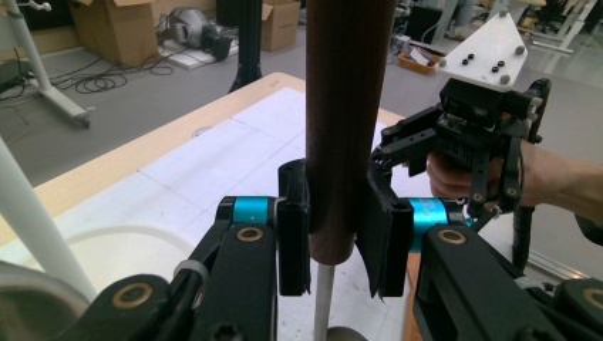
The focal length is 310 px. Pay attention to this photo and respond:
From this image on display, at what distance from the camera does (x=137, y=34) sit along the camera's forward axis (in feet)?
6.594

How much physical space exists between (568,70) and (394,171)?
4.187 metres

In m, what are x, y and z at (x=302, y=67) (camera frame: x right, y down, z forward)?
(0.011, -0.825, 2.502)

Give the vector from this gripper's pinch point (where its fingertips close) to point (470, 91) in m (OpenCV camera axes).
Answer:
(0.113, -0.063, 0.112)

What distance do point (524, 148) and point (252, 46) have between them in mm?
1348

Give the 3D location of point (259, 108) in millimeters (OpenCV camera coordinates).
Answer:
(-84, -123, 629)

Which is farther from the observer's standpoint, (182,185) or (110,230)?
(182,185)

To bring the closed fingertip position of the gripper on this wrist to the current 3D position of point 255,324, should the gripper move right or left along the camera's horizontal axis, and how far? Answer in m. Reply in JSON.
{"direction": "left", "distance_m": 0.018}

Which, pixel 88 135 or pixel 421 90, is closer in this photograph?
pixel 88 135

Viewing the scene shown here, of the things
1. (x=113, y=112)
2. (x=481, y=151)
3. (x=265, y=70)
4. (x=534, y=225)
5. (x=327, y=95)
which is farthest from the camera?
(x=265, y=70)

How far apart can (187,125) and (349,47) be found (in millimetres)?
560

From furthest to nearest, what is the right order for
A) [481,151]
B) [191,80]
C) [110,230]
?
1. [191,80]
2. [110,230]
3. [481,151]

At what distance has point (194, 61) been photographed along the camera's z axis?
2.209 metres

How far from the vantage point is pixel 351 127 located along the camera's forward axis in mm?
78

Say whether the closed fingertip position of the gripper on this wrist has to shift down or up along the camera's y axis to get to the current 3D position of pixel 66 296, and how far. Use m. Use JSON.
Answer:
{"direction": "down", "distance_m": 0.068}

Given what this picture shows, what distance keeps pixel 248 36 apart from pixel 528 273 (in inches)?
60.11

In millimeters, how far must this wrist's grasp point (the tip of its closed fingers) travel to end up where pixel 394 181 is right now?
415

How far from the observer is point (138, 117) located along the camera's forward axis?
1648mm

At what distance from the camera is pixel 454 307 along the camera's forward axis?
5.6 cm

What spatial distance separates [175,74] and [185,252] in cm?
203.0

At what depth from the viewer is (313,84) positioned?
76 mm

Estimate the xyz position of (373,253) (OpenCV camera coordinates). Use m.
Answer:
(0.020, 0.024, 0.085)

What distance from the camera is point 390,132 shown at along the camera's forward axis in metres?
0.304

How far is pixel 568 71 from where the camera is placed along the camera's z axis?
3.381 meters

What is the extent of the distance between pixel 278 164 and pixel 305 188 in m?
0.413

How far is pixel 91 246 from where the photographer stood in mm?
328
